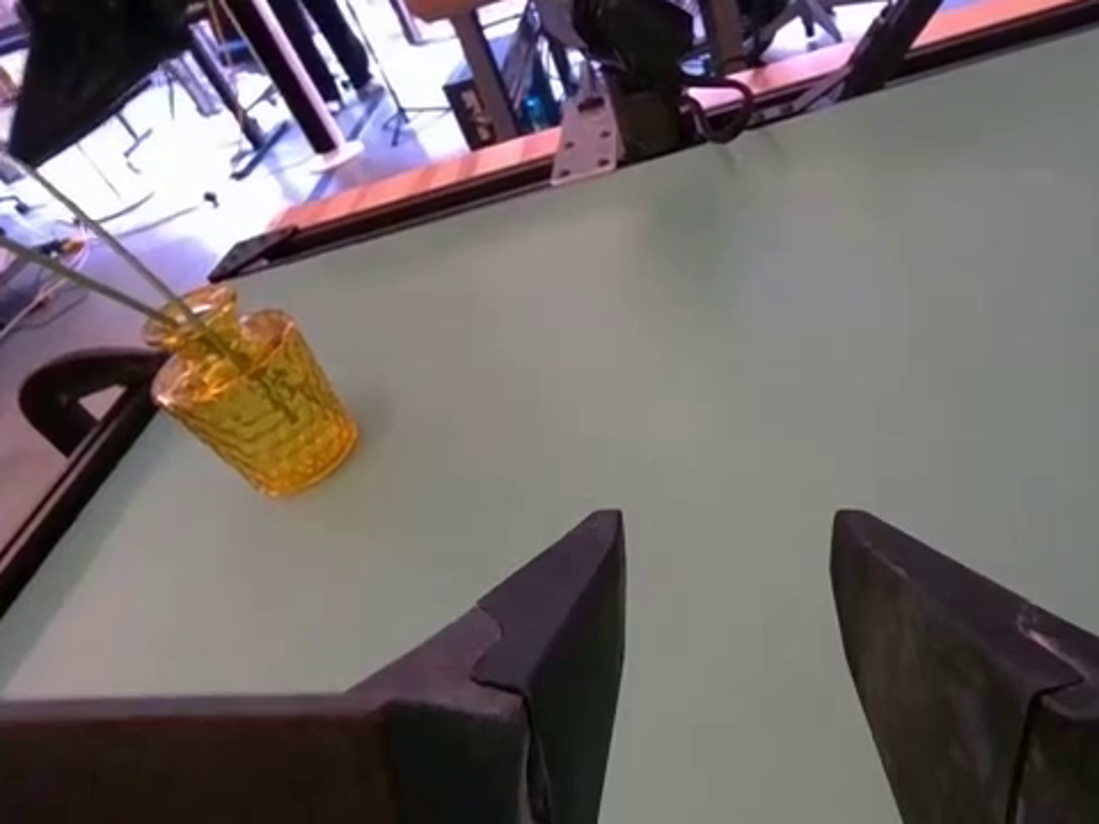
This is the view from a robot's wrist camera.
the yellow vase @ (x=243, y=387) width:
6.8 centimetres
